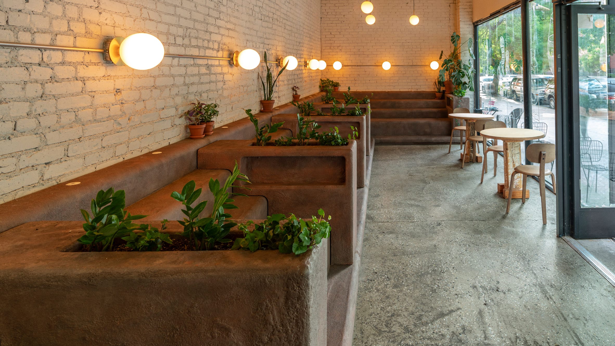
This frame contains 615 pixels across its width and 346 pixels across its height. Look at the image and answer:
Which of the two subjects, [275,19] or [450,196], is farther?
[275,19]

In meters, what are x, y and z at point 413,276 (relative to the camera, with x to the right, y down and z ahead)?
(0.79, 0.77, 3.27)

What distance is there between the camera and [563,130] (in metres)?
3.89

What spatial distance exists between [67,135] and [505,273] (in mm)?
3073

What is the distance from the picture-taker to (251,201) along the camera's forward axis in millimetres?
3082

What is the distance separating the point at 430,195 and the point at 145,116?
3.54 m

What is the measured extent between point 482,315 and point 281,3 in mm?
6244

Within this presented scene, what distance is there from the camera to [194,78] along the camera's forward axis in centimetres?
415

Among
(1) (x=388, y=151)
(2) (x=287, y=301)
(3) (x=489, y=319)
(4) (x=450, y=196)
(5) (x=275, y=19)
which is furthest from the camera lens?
(1) (x=388, y=151)

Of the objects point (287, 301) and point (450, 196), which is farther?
point (450, 196)

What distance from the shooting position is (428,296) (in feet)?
9.71

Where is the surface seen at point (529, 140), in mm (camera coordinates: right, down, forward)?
(2723, -404, 5418)

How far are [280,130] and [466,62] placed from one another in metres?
6.71

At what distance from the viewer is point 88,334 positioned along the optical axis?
4.11 ft

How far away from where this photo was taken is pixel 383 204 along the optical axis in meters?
5.14

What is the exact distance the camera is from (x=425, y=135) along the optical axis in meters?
9.69

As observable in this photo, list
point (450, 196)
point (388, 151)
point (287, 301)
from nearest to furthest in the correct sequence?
point (287, 301), point (450, 196), point (388, 151)

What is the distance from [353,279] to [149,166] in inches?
61.8

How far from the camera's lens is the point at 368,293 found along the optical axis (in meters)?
3.05

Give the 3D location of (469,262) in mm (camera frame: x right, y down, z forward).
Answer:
(1282, 705, 3486)

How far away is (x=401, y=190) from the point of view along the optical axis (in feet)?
18.8

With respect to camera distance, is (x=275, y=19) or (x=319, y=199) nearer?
(x=319, y=199)

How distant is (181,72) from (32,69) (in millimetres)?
1733
